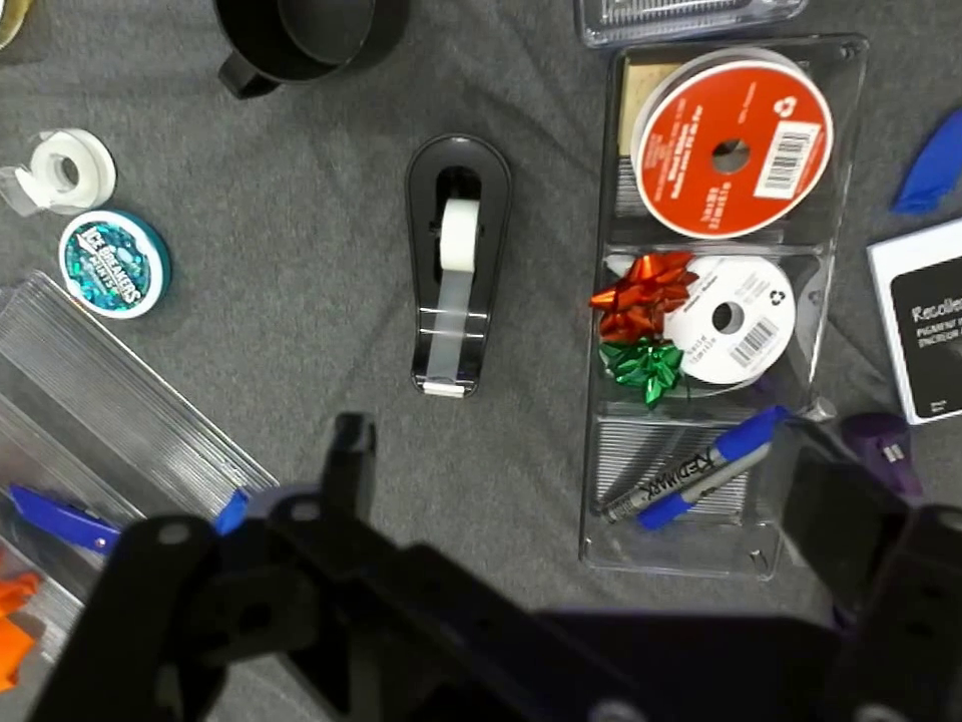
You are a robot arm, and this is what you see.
> need width of the red ribbon roll at x=726, y=186
Tell me briefly.
Just about 10.1 cm.
